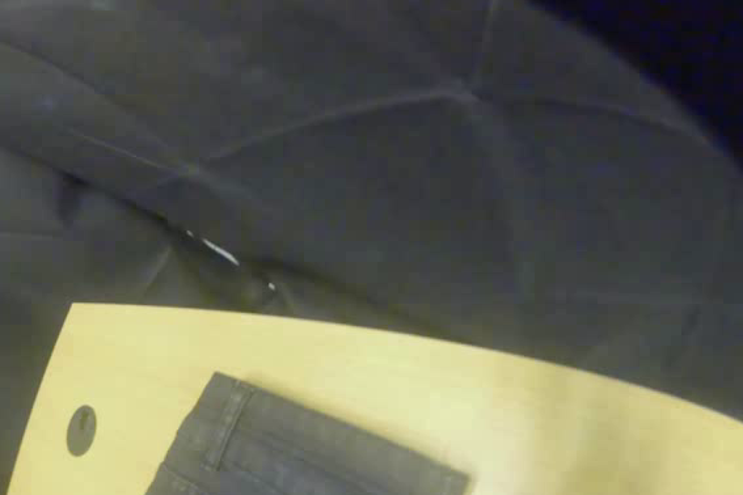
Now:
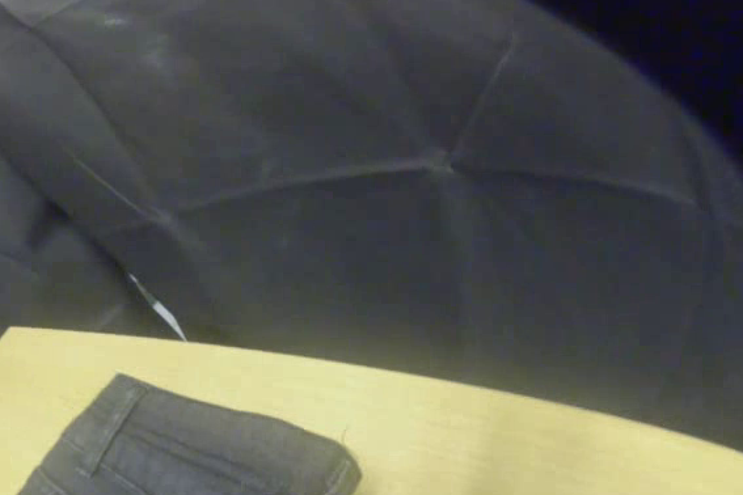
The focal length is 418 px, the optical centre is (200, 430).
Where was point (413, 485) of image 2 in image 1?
[478, 462]
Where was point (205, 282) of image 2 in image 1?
[252, 224]
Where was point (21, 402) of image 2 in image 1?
[114, 384]
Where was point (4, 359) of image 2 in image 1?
[79, 338]
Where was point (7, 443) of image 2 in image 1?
[112, 427]
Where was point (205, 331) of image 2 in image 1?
[263, 265]
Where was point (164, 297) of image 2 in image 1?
[212, 237]
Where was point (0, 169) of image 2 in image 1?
[2, 157]
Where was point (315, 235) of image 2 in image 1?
[350, 166]
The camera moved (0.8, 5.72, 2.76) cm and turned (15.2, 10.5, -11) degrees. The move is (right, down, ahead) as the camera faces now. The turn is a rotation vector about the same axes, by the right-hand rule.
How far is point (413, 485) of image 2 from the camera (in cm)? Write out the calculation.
In image 1: (478, 462)
Lens distortion: too large to triangulate
Estimated depth ≈ 13.6 cm
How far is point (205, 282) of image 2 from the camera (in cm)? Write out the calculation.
In image 1: (252, 224)
Lens distortion: too large to triangulate
Estimated depth ≈ 51.6 cm
